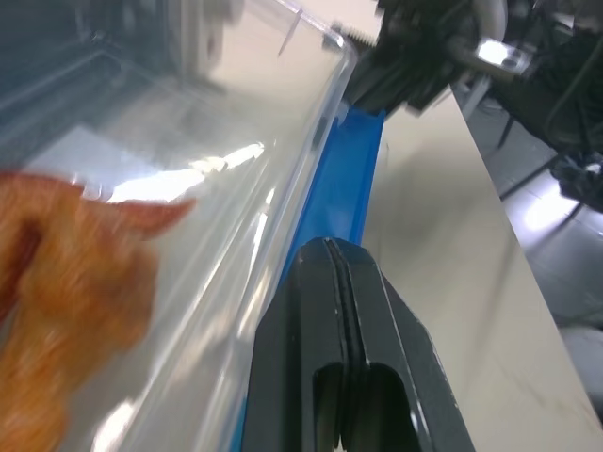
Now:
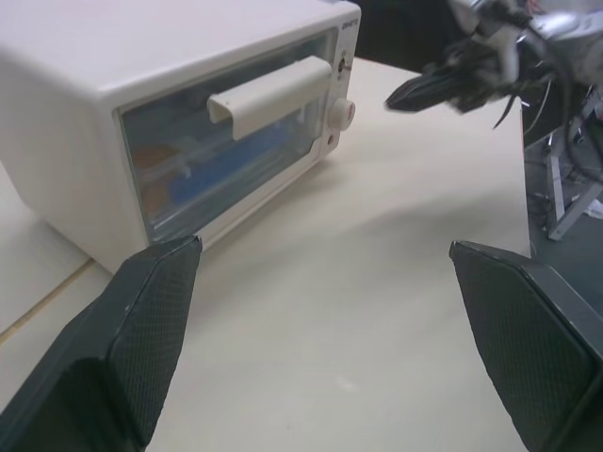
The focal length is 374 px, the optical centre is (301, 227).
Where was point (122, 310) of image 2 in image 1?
on the gripper
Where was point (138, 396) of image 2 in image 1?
on the gripper
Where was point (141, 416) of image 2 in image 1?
on the gripper
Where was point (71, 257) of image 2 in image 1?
out of view
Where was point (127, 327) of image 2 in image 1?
on the gripper
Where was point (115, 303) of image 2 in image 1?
on the gripper
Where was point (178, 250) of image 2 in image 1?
on the gripper
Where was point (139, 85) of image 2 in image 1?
out of view
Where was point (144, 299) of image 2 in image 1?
on the gripper
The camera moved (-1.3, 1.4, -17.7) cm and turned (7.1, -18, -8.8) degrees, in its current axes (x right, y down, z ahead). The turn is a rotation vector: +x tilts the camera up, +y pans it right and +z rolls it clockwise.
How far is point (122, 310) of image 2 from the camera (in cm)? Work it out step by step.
Same point in image 1: it moves with the camera, so can't triangulate
Depth: about 6.2 cm
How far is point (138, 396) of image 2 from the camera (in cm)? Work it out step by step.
Same point in image 1: it moves with the camera, so can't triangulate
Depth: about 6.4 cm
